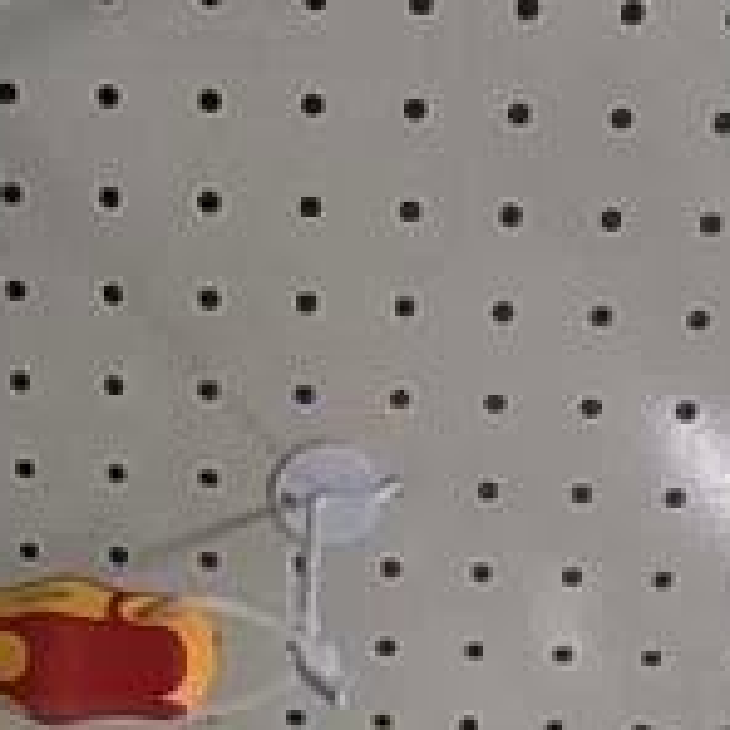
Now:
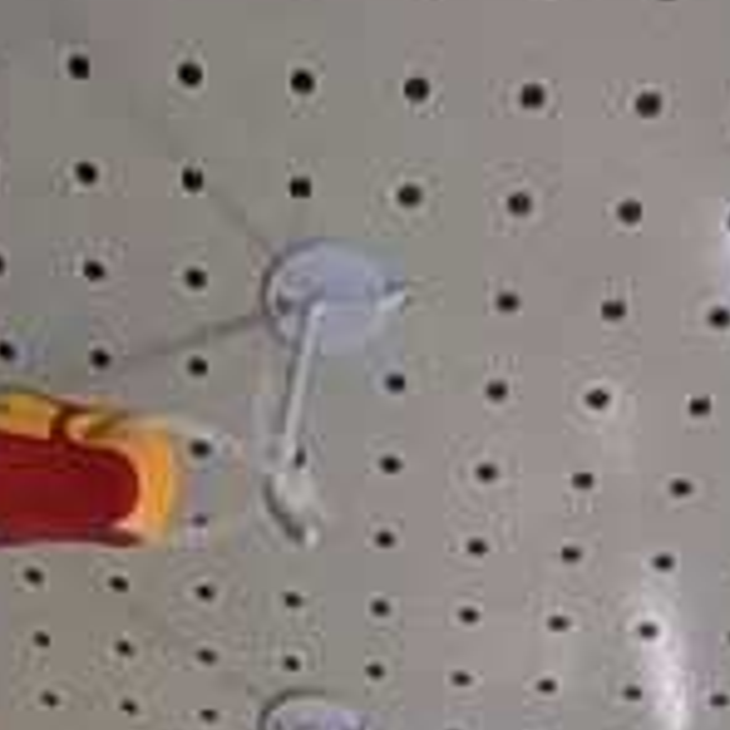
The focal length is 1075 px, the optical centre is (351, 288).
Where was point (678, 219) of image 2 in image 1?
[631, 412]
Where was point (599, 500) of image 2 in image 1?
[578, 673]
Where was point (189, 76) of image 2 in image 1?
[208, 300]
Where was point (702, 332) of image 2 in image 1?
[660, 512]
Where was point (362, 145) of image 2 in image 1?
[358, 356]
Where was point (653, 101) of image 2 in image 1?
[604, 312]
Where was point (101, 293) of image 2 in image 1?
[121, 494]
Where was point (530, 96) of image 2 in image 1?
[501, 311]
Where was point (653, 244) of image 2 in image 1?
[612, 435]
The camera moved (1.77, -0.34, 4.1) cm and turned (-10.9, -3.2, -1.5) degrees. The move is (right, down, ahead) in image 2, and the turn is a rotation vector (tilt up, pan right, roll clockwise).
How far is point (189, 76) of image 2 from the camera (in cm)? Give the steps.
Same point in image 1: (208, 300)
Lens distortion: small
With the camera's turn undone = (208, 300) rotated by (10.9, 3.2, 1.5) degrees = (269, 91)
Shift in x = 269 - 189 = 80 px
Pixels from centre = 269 - 351 = -82 px
Depth = (focal length · move right - pixels from centre · move ahead) / shift = (1075 · 1.77 - (-82) · 4.1) / 80 = (1902.75 - (-336.2)) / 80 = 2238.95 / 80 = 28.0 cm
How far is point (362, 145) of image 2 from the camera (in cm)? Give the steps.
Same point in image 1: (358, 356)
Lens distortion: small
With the camera's turn undone = (358, 356) rotated by (10.9, 3.2, 1.5) degrees = (419, 152)
Shift in x = 419 - 362 = 57 px
Pixels from centre = 419 - 351 = 68 px
Depth = (focal length · move right - pixels from centre · move ahead) / shift = (1075 · 1.77 - 68 · 4.1) / 57 = (1902.75 - 278.8) / 57 = 1623.95 / 57 = 28.5 cm
